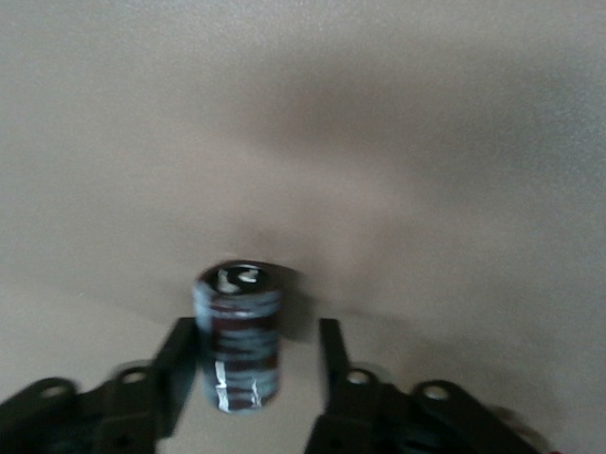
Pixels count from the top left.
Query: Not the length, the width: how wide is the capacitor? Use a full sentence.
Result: A grasp on the capacitor requires a jaw opening of about 2.7 cm.
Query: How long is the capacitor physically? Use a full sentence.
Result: The length of the capacitor is about 5.1 cm.
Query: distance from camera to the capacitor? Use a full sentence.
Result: The camera is separated from the capacitor by 13.9 cm.
